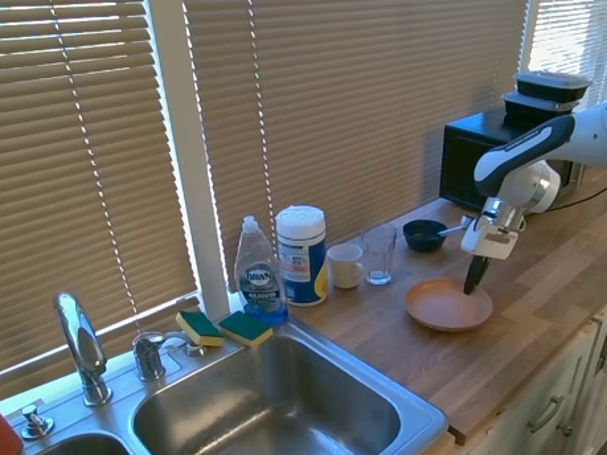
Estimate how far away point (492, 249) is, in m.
1.20
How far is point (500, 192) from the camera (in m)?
1.05
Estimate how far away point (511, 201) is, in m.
1.07
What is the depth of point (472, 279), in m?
1.22
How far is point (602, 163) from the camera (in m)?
0.89
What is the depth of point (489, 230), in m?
1.15
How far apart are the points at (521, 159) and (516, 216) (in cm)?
21.9
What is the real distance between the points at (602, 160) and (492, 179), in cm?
20.5
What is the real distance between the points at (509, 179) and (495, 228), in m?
0.16
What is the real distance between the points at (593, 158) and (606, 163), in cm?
2.4
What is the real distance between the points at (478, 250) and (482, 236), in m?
0.03
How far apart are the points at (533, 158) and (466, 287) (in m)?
0.38
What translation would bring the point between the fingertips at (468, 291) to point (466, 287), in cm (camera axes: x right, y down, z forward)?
-0.8, -0.9, -0.6
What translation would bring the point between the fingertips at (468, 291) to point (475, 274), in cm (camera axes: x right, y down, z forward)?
0.9, -4.0, -2.7
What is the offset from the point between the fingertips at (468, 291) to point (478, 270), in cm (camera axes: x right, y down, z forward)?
1.3, -4.9, -3.3
